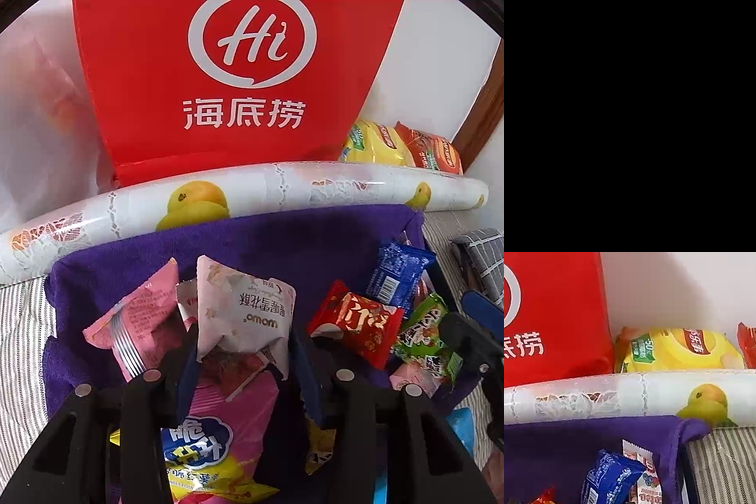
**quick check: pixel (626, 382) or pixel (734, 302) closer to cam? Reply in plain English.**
That would be pixel (626, 382).

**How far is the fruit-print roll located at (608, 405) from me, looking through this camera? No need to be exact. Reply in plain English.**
It's about 9 inches away.

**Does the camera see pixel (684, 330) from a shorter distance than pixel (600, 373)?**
No

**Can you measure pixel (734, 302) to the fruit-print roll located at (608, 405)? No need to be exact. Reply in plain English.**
Roughly 11 inches.

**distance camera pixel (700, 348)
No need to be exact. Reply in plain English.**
About 12 inches from the camera.

